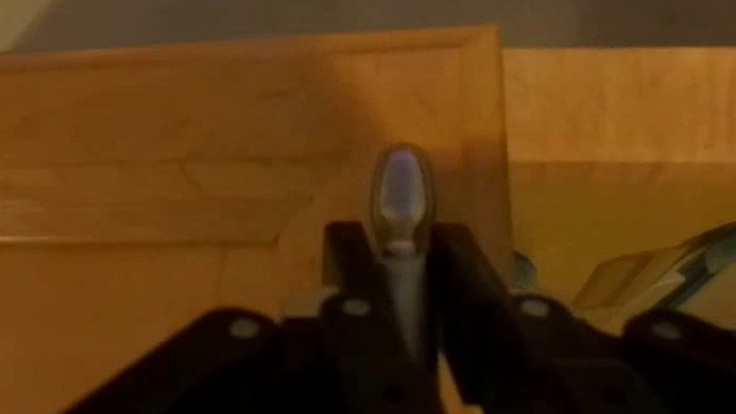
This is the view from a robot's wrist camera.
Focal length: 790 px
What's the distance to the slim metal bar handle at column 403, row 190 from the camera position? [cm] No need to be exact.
18
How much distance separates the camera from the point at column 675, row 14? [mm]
645
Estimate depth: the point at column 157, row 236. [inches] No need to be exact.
9
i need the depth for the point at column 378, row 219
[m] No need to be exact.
0.17
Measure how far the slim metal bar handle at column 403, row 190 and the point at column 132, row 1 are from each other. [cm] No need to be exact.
54
